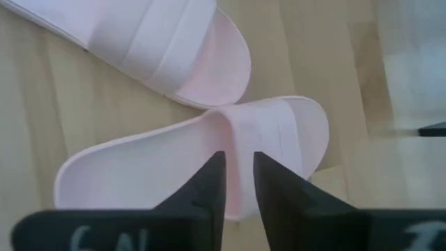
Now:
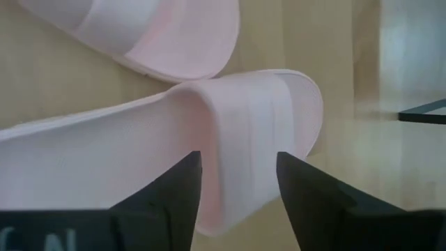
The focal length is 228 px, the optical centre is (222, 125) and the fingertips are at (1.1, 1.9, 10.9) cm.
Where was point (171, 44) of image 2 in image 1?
[205, 83]
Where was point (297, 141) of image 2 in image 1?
[304, 154]
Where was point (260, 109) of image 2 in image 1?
[269, 126]
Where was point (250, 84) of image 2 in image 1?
[261, 105]
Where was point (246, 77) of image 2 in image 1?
[259, 101]
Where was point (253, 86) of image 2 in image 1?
[263, 107]
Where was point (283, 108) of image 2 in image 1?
[288, 125]
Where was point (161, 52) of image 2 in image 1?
[198, 89]
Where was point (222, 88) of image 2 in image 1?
[240, 111]
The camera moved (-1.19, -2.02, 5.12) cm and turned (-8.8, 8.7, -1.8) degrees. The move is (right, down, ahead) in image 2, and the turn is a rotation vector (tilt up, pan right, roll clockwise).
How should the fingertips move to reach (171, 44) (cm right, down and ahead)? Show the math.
Match in image 1: (205, 83)
Lens distortion: small
Corrected for the turn = (205, 83) rotated by (8.8, -8.7, 1.8) degrees = (170, 43)
Parallax in x = 170 - 171 = -1 px, too small to triangulate
Depth ≈ 15.1 cm
Right of the camera = (x - centre x) × depth / focal length = (171 - 222) × 15.1 / 228 = -3.4 cm
Down from the camera = (y - centre y) × depth / focal length = (44 - 125) × 15.1 / 228 = -5.4 cm
Offset = (right, down, depth) - fingertips = (-3.4, -5.4, 15.1) - (1.1, 1.9, 10.9) = (-4.5, -7.3, 4.2) cm
Between the fingers? no
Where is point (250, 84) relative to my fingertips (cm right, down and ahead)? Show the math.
Match in image 1: (261, 105)
Lens distortion: small
Corrected for the turn = (261, 105) rotated by (8.8, -8.7, 1.8) degrees = (228, 70)
Parallax in x = 228 - 250 = -22 px
Pixels from centre = 228 - 222 = 6 px
Depth = (focal length × move right - pixels from centre × move ahead) / parallax = (228 × (-1.19) - 6 × 5.12) / (-22) = (-271.32 - 30.72) / (-22) = -302.04 / (-22) = 13.7 cm
Right of the camera = (x - centre x) × depth / focal length = (250 - 222) × 13.7 / 228 = 1.7 cm
Down from the camera = (y - centre y) × depth / focal length = (84 - 125) × 13.7 / 228 = -2.5 cm
Offset = (right, down, depth) - fingertips = (1.7, -2.5, 13.7) - (1.1, 1.9, 10.9) = (0.6, -4.4, 2.8) cm
Between the fingers? no
